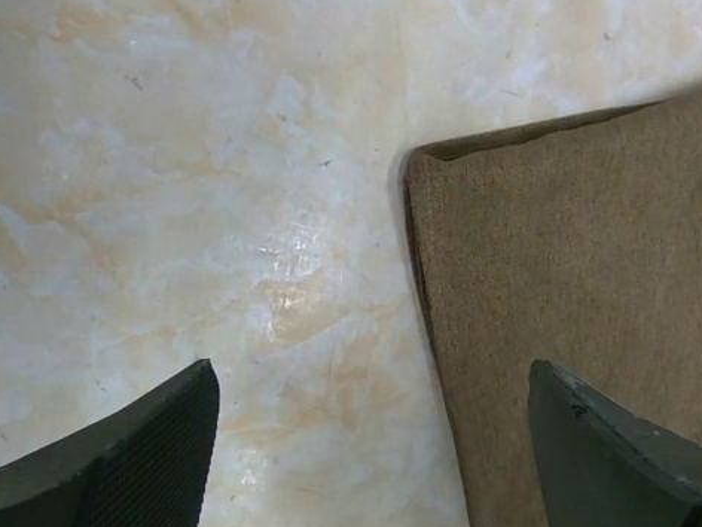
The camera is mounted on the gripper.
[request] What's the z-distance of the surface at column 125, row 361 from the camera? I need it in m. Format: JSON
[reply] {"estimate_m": 0.228}
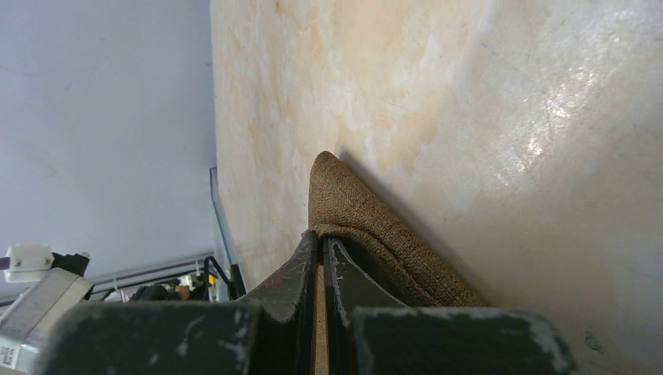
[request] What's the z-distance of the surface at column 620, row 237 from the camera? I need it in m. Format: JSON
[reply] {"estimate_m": 0.063}
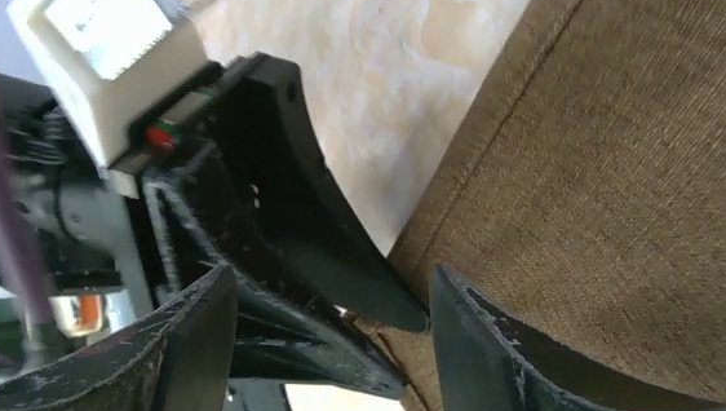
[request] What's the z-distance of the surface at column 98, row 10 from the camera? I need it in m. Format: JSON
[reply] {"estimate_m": 0.133}
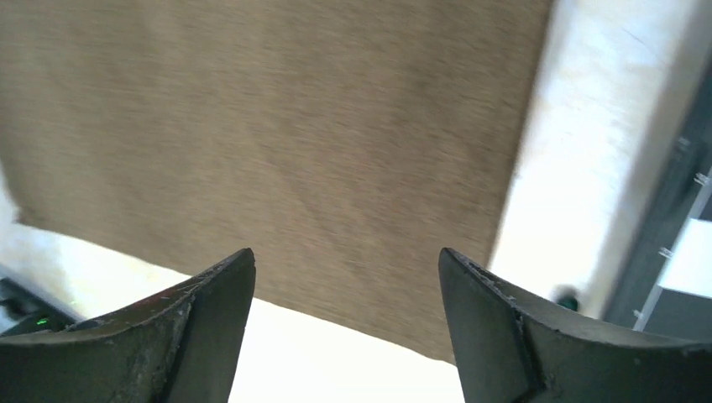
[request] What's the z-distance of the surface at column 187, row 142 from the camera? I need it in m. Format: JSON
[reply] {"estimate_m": 0.266}
